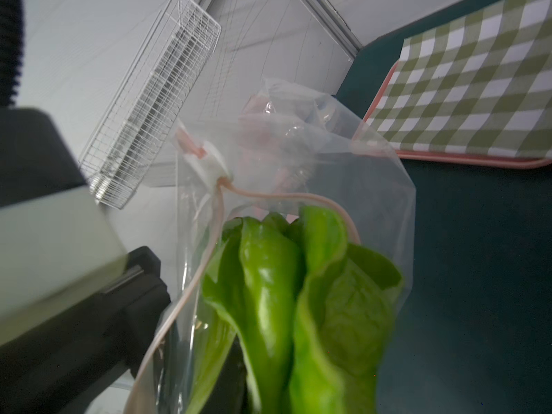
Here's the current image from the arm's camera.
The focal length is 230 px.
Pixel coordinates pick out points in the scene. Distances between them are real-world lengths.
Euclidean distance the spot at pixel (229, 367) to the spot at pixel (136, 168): 59.1 cm
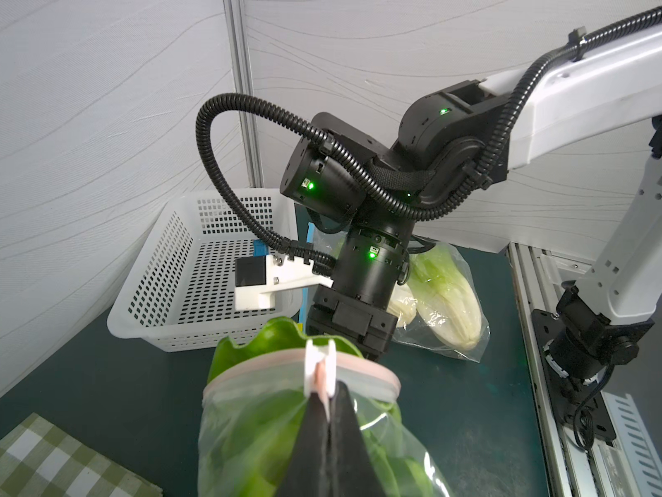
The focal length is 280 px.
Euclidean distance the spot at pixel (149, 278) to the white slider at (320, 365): 49.1 cm
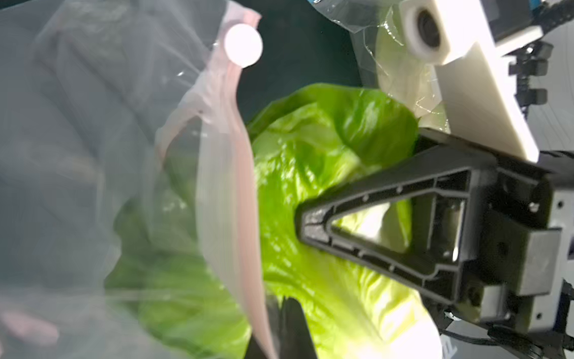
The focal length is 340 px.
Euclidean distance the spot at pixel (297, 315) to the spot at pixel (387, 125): 10.9 cm
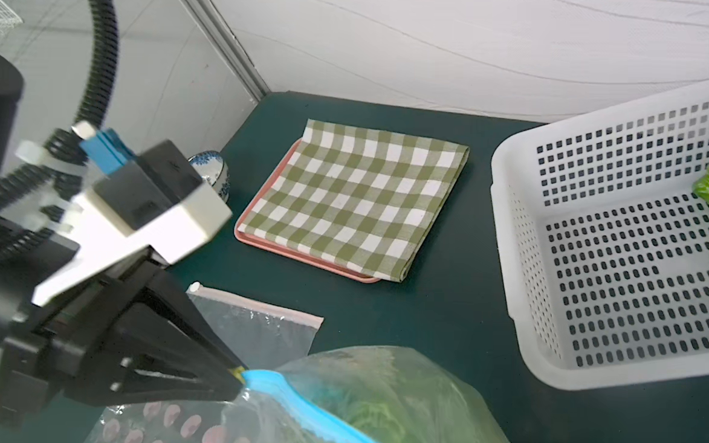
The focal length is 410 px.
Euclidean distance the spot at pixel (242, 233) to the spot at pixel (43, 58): 36.5 cm
